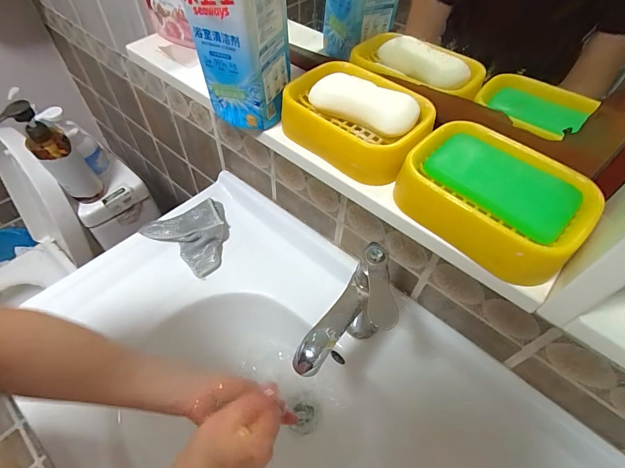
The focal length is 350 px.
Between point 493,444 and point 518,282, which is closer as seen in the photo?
point 518,282

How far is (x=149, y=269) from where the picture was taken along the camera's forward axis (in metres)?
0.599

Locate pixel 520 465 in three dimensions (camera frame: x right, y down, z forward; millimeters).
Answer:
(284, 317, 474)

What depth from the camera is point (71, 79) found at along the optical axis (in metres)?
1.045

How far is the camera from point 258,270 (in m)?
0.611

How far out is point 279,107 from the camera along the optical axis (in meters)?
0.320

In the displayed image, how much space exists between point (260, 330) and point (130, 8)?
608 mm

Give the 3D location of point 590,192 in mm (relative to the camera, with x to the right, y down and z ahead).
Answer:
(185, -28, 231)

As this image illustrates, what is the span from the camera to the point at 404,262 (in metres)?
0.498

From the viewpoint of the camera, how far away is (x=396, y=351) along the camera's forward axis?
1.816 feet

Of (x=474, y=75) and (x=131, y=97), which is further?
(x=131, y=97)

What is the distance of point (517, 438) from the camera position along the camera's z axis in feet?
1.585

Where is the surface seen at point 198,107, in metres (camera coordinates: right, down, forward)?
(-0.211, -0.235, 0.642)

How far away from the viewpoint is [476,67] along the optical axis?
0.329 metres

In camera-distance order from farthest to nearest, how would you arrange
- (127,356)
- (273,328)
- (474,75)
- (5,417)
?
(5,417), (273,328), (127,356), (474,75)

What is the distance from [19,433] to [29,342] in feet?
3.993

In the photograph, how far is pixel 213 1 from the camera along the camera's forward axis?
23.8 centimetres

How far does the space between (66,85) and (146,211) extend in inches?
18.25

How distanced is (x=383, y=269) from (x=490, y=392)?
0.280 m

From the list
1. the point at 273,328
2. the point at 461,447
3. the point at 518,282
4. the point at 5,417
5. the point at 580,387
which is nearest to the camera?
the point at 518,282

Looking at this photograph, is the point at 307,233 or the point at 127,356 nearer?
the point at 127,356

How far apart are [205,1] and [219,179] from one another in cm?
49.5

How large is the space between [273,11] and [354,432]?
58.8cm
